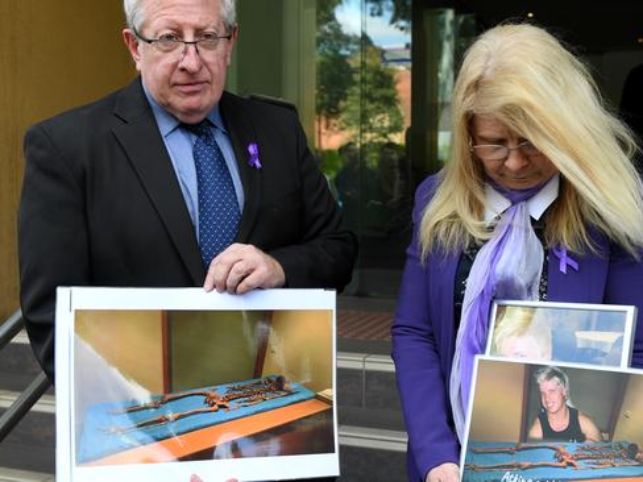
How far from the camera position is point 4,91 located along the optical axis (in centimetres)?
477

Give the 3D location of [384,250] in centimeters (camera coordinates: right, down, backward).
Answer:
(49, 8, -656)

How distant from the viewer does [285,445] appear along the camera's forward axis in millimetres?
1508

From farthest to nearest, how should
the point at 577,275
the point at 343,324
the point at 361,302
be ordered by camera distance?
the point at 361,302, the point at 343,324, the point at 577,275

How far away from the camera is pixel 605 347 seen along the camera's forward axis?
4.57ft

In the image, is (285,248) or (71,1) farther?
(71,1)

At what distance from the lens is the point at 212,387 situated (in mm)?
1509

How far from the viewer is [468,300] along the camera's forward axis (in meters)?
1.53

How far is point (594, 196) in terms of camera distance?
1450mm

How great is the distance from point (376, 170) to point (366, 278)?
0.88 meters

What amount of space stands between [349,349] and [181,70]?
276 centimetres

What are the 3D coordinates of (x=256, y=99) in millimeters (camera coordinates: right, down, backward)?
(-152, -331, -1952)

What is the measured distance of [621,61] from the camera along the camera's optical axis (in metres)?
11.5

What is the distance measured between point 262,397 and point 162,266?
0.34 m

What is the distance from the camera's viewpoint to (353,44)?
6.36 m

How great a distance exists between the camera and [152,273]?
1668 millimetres

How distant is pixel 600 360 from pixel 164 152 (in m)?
0.92

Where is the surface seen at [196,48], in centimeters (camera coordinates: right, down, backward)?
(-24, -37, -159)

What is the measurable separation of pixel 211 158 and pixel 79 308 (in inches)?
18.9

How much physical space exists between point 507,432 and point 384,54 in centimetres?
549

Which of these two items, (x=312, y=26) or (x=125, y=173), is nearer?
(x=125, y=173)

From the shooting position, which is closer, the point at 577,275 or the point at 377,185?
the point at 577,275

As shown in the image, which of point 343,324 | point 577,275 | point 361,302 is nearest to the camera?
point 577,275
